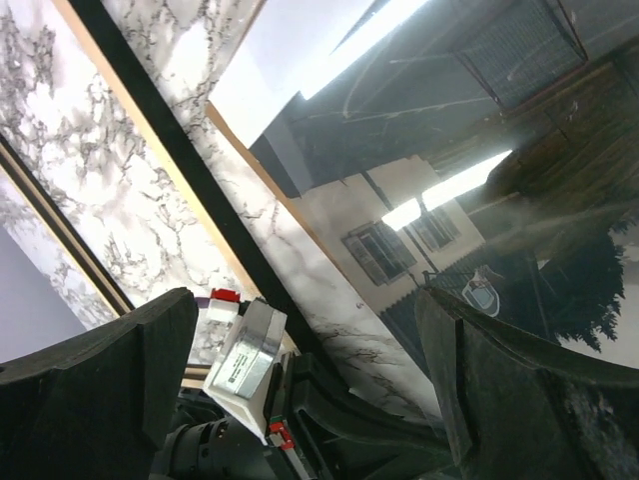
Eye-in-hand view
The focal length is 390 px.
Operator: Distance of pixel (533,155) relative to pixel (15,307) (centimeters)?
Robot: 87.3
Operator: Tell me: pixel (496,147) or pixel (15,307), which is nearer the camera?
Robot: pixel (496,147)
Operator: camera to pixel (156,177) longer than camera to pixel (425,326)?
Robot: Yes
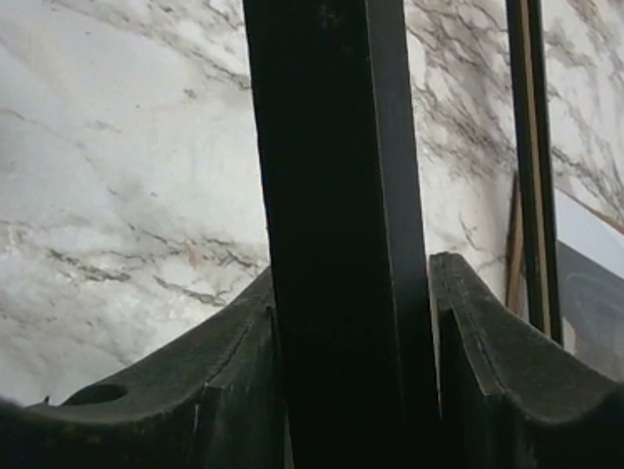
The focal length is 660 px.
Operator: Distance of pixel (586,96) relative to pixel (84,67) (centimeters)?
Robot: 42.9
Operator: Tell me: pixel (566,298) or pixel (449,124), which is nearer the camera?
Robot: pixel (449,124)
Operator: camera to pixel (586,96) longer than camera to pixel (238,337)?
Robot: Yes
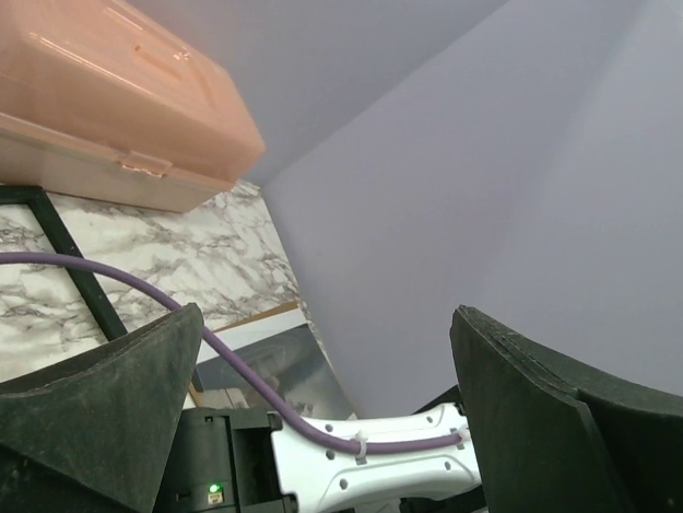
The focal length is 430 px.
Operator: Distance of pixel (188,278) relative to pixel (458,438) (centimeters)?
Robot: 54.7
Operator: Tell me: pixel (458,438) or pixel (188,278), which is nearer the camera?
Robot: pixel (458,438)
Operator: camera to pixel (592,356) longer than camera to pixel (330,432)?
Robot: Yes
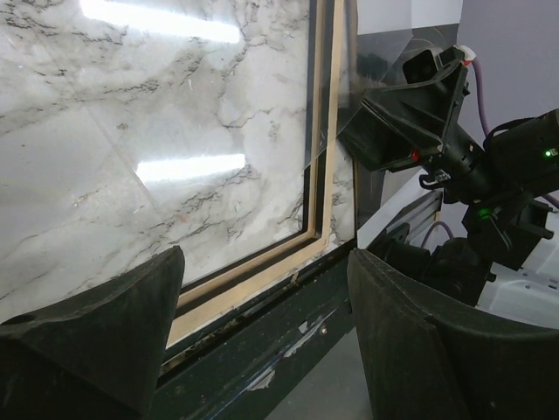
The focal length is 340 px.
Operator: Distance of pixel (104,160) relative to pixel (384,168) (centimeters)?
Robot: 27.3
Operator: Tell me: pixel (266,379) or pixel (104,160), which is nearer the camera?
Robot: pixel (104,160)
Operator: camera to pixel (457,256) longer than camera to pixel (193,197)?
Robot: Yes
